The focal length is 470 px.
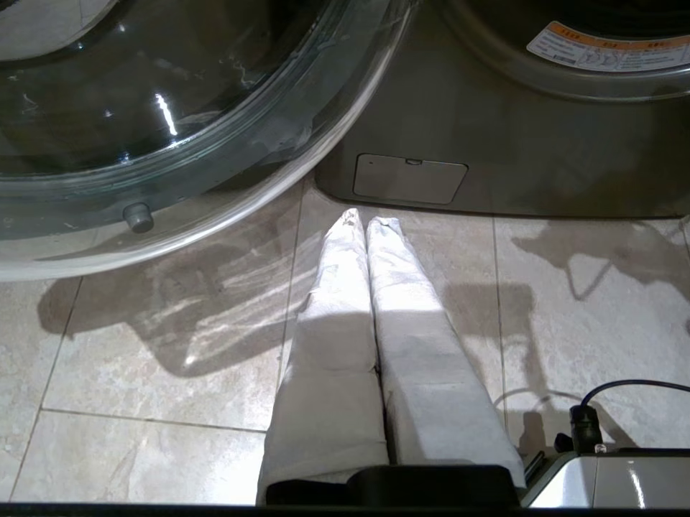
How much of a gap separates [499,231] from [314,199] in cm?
31.7

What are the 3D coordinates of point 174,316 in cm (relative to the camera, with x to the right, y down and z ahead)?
(-26.2, 8.8, 70.6)

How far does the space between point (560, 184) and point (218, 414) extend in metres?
0.61

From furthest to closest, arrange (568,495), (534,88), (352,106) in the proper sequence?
1. (534,88)
2. (568,495)
3. (352,106)

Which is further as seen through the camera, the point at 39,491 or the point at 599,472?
the point at 39,491

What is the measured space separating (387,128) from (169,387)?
0.47 metres

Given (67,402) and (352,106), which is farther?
(67,402)

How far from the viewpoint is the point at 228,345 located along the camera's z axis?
69.4cm

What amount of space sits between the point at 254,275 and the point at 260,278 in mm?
12

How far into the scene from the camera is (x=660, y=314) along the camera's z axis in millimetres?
760

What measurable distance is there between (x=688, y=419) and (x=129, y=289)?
0.85 metres

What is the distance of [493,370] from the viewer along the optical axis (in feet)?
2.31

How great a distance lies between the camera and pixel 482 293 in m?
0.76

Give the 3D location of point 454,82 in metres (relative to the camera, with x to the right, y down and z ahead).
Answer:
(0.126, -0.204, 0.550)

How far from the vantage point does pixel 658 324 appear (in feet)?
2.47

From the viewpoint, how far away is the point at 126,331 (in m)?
0.69

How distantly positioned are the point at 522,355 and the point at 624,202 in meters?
0.30

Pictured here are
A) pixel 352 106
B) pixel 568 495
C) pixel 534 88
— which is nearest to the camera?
pixel 352 106

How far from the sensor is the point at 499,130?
61.6 cm

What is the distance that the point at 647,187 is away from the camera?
2.399ft

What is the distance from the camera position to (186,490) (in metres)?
0.61

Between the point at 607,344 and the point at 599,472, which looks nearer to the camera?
the point at 599,472

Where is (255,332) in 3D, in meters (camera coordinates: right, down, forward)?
(-0.136, 0.111, 0.705)
